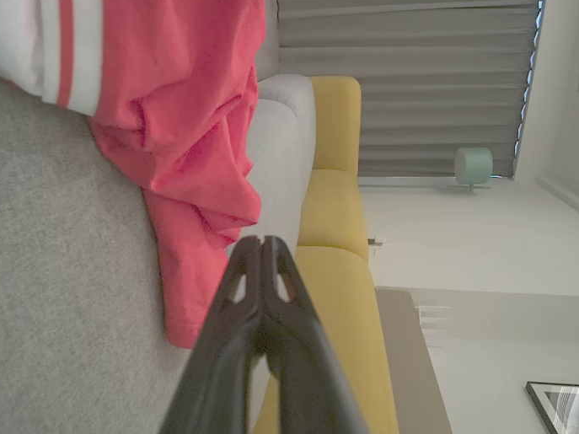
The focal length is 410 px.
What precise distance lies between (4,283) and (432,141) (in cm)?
381.8

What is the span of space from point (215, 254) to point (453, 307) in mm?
2011

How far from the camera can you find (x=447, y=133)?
11.836ft

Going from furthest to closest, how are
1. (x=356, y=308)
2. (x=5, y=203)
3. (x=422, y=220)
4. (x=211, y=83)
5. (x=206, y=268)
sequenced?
(x=422, y=220) → (x=356, y=308) → (x=206, y=268) → (x=211, y=83) → (x=5, y=203)

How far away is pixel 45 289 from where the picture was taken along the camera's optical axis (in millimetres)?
147

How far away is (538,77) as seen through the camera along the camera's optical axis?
3.231 meters

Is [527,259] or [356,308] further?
[527,259]

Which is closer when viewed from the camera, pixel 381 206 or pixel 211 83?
pixel 211 83

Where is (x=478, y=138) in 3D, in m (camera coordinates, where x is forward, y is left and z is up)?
(3.597, -1.593, 0.663)

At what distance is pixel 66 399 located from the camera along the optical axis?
0.160 metres

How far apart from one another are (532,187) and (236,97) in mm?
3855

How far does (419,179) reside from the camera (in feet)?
12.119

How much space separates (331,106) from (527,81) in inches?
68.14

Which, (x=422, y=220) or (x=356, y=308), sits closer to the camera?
(x=356, y=308)

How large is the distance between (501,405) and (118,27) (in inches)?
78.52

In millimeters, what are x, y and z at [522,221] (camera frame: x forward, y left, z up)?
(2833, -1546, -29)

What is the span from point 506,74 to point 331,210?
2222 millimetres

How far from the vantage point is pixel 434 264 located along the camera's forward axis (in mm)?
2307

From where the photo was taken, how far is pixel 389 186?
3.524 meters

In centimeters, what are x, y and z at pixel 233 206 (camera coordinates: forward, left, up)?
(23.2, 3.1, 0.6)

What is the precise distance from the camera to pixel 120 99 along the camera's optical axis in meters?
0.133

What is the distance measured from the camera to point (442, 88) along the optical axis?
3.462 metres

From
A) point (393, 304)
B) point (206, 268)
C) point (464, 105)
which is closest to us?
point (206, 268)
